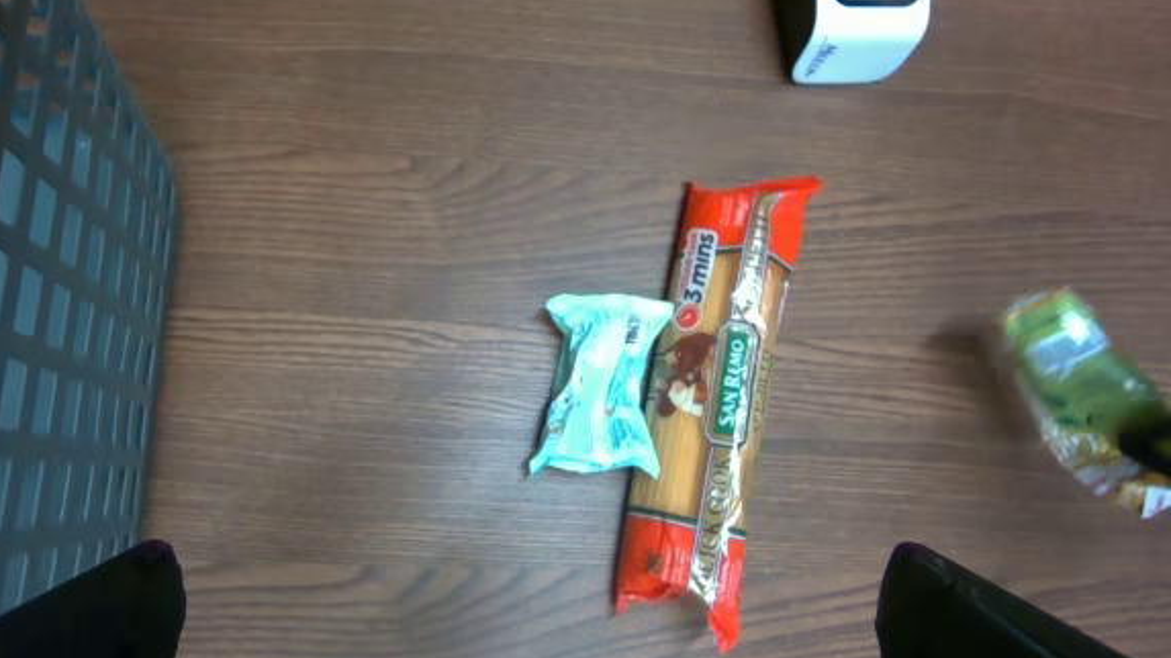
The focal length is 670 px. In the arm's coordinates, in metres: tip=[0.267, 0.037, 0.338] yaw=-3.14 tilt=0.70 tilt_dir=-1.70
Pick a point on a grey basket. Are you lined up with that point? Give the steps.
Grey basket: pixel (19, 186)
Spot straight below the gripper: (460, 520)
Error right in the picture ≈ -0.180 m
Error up in the picture ≈ 0.127 m
Picture right, in the arm's axes = (cos(yaw), sin(yaw)) = (cos(-3.14), sin(-3.14)) = (-1.000, -0.002)
Picture up, in the arm's axes = (-sin(yaw), cos(yaw)) = (0.002, -1.000)
Move = error right * picture right + error up * picture up = -0.180 * (-1.000, -0.002) + 0.127 * (0.002, -1.000) = (0.180, -0.127) m
Goal = tip + move = (0.267, 0.037) + (0.180, -0.127) = (0.447, -0.090) m
Distance to move = sqrt(0.180^2 + (-0.127)^2) = 0.220 m
Lined up (within 0.02 m)? 0.220 >= 0.02, so no
